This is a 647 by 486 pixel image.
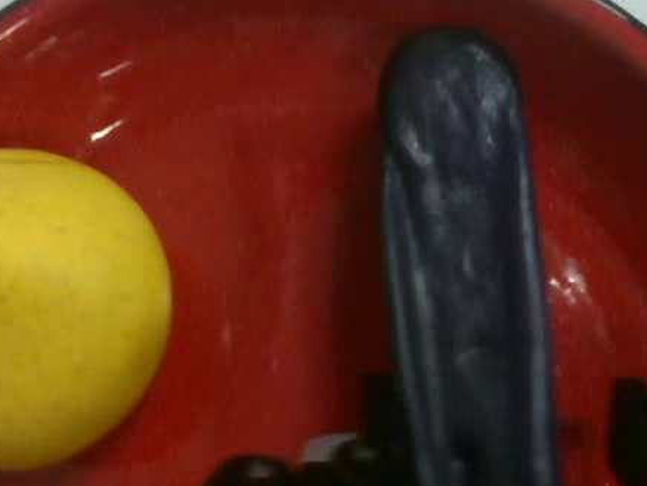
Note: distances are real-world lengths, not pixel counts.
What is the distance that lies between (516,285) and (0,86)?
133 millimetres

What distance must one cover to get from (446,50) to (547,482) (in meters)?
0.097

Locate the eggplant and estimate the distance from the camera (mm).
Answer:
(460, 244), 189 mm

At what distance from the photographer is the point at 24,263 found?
0.172 m

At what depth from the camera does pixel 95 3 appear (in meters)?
0.224

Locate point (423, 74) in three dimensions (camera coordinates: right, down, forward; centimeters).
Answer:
(2.2, -3.8, 20.1)

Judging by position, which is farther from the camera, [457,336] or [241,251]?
[241,251]

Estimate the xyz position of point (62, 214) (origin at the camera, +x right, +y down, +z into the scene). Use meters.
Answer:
(-0.052, -0.006, 0.182)

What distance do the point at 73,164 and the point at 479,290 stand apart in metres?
0.093

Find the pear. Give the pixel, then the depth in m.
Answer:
(18, 310), 0.171 m

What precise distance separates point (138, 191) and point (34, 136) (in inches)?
1.13

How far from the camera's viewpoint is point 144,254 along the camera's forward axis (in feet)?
0.640

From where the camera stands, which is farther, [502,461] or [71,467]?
[71,467]

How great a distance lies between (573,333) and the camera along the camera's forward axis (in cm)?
21.9

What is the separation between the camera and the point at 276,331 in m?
0.228

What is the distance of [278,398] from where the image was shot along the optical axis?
22.4 cm

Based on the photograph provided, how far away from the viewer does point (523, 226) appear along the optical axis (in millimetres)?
190

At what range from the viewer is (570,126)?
22.0 centimetres

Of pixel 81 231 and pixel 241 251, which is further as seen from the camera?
pixel 241 251
